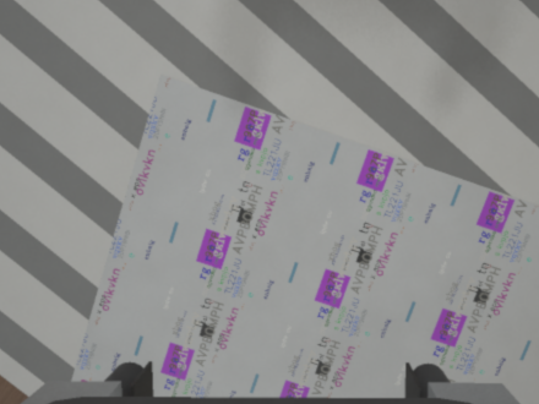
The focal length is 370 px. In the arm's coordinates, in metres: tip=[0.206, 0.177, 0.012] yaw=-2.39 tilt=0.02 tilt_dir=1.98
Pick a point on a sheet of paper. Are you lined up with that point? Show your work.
Sheet of paper: pixel (335, 268)
Spot straight below the gripper: (290, 295)
Offset right in the picture ≈ 0.027 m
Offset up in the picture ≈ 0.017 m
Picture right, in the arm's axes = (cos(yaw), sin(yaw)) = (cos(-2.39), sin(-2.39)) = (-0.731, -0.683)
Picture up, in the arm's axes = (-sin(yaw), cos(yaw)) = (0.683, -0.731)
Move = offset right · picture right + offset up · picture up = 0.027 · (-0.731, -0.683) + 0.017 · (0.683, -0.731) = (-0.008, -0.031) m
New position = tip + move = (0.206, 0.177) + (-0.008, -0.031) = (0.198, 0.146) m
Length of the move = √((-0.008)² + (-0.031)²) = 0.032 m
Lined up (within 0.02 m)? 0.032 ≥ 0.02, so no
